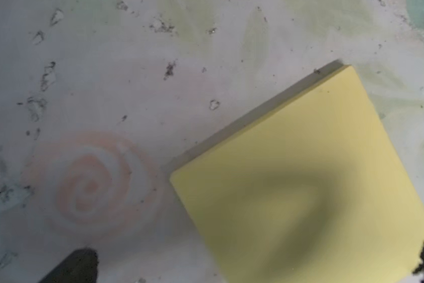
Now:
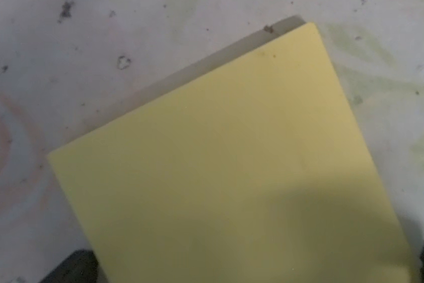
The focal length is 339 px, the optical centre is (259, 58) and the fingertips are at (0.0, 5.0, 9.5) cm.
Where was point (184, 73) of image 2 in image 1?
[260, 109]
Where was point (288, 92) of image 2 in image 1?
[338, 115]
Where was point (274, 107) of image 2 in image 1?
[329, 127]
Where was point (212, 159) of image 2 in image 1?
[288, 168]
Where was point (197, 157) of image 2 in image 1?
[277, 168]
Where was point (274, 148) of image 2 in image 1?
[331, 155]
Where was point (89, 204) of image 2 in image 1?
[203, 211]
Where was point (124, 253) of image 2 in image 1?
[227, 245]
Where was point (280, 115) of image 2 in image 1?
[333, 132]
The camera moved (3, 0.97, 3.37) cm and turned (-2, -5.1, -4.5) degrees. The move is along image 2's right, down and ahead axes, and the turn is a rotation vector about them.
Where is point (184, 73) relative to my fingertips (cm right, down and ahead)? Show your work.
Match in image 1: (260, 109)
Lens distortion: small
Corrected for the turn = (260, 109) rotated by (2, 5.1, 4.5) degrees = (287, 98)
Parallax in x = 287 - 184 = 103 px
Pixels from centre = 287 - 259 = 28 px
Depth = (focal length * move right - pixels from centre * move ahead) / parallax = (339 * 3 - 28 * 3.37) / 103 = (1017 - 94.36) / 103 = 922.64 / 103 = 9.0 cm
Right of the camera = (x - centre x) * depth / focal length = (184 - 259) * 9.0 / 339 = -2.0 cm
Down from the camera = (y - centre y) * depth / focal length = (73 - 58) * 9.0 / 339 = 0.4 cm
Offset = (right, down, depth) - fingertips = (-2.0, 0.4, 9.0) - (0.0, 5.0, 9.5) = (-2.0, -4.6, -0.5) cm
Between the fingers? no
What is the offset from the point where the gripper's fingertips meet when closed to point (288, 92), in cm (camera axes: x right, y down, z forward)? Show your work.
Match in image 1: (338, 115)
Lens distortion: small
Corrected for the turn = (338, 115) rotated by (2, 5.1, 4.5) degrees = (366, 111)
Parallax in x = 366 - 288 = 78 px
Pixels from centre = 366 - 259 = 107 px
Depth = (focal length * move right - pixels from centre * move ahead) / parallax = (339 * 3 - 107 * 3.37) / 78 = (1017 - 360.59) / 78 = 656.41 / 78 = 8.4 cm
Right of the camera = (x - centre x) * depth / focal length = (288 - 259) * 8.4 / 339 = 0.7 cm
Down from the camera = (y - centre y) * depth / focal length = (92 - 58) * 8.4 / 339 = 0.8 cm
Offset = (right, down, depth) - fingertips = (0.7, 0.8, 8.4) - (0.0, 5.0, 9.5) = (0.7, -4.2, -1.1) cm
Between the fingers? no
